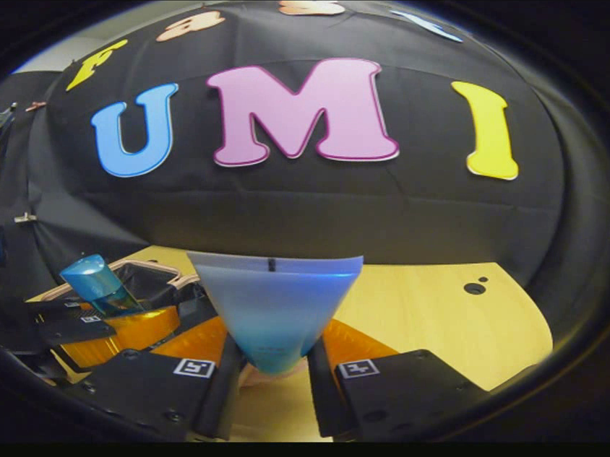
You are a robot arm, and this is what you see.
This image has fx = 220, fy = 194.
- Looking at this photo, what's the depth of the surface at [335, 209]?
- 17.7 inches
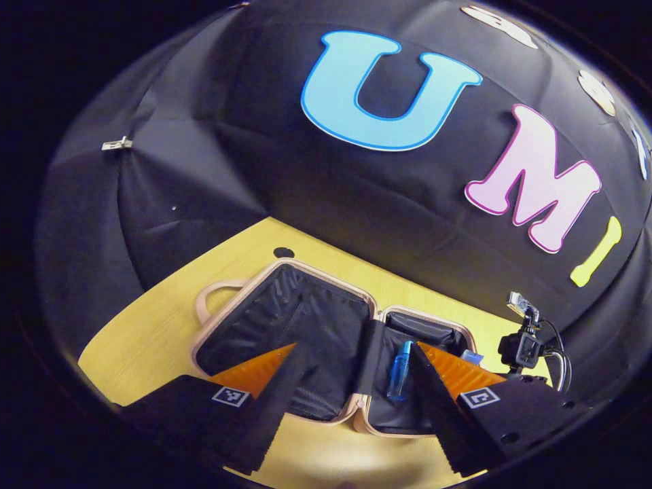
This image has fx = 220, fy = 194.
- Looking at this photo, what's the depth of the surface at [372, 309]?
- 15.8 inches
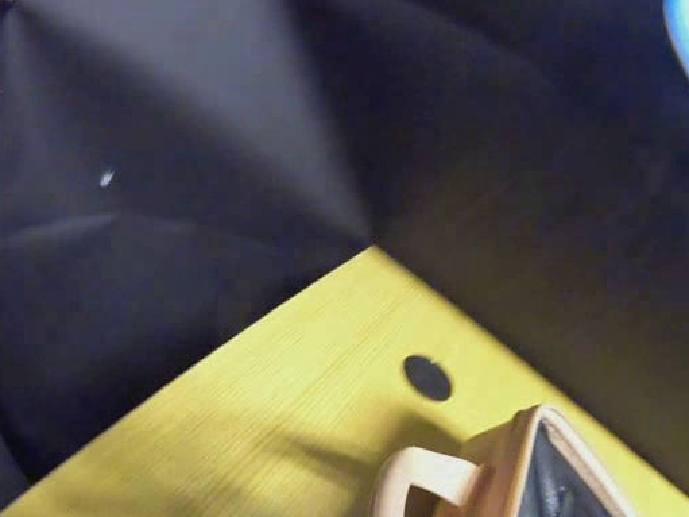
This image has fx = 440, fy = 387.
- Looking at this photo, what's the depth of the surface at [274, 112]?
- 15.9 inches
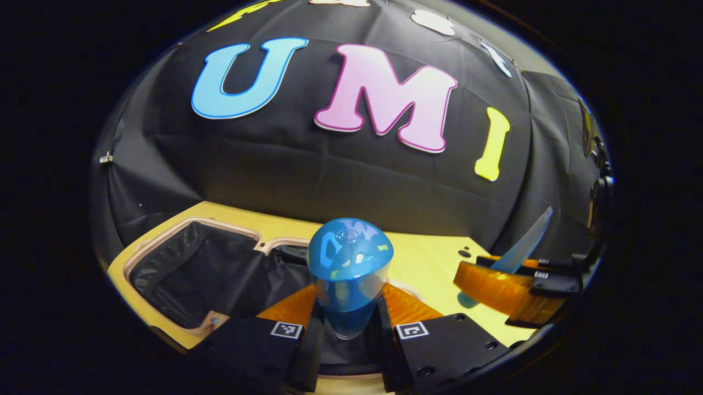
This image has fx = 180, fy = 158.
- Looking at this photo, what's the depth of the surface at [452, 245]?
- 22.7 inches
